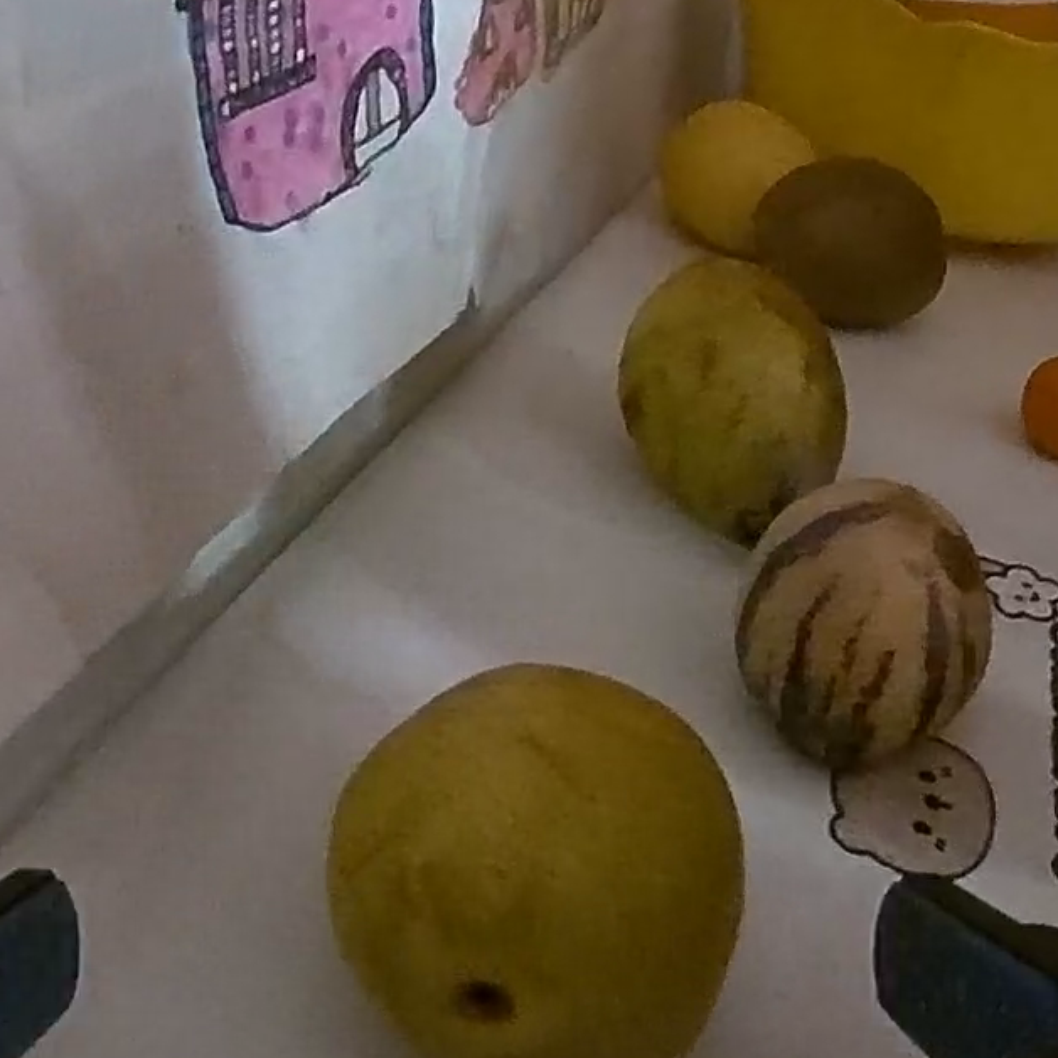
**Question:** To centre the yellow plastic bowl @ (1031,138) in the photo, should the yellow plastic bowl @ (1031,138) be slid left or right, as seen from the camera?
**Answer:** left

**Question:** With +z pointing forward from the camera, does the yellow-green round fruit @ (534,868) have the greater z coordinate compared with the striped brown-and-cream round fruit @ (863,624)?
**Answer:** no

**Question:** Which side edge of the image does the yellow-green round fruit @ (534,868) manage to be nearer to than the striped brown-and-cream round fruit @ (863,624), left or right?
**Answer:** left

**Question:** If you cropped rows off the top of the photo one at a time, which of the striped brown-and-cream round fruit @ (863,624) or the yellow-green round fruit @ (534,868) would disappear first?
**Answer:** the striped brown-and-cream round fruit

**Question:** If the yellow-green round fruit @ (534,868) tows the striped brown-and-cream round fruit @ (863,624) behind it, which way is the pair heading in the image, right or left?
**Answer:** left

**Question:** A laser rangefinder at the camera fires one pulse that strikes both the striped brown-and-cream round fruit @ (863,624) and the yellow-green round fruit @ (534,868). Does the reflection off the striped brown-and-cream round fruit @ (863,624) come back later?
**Answer:** yes

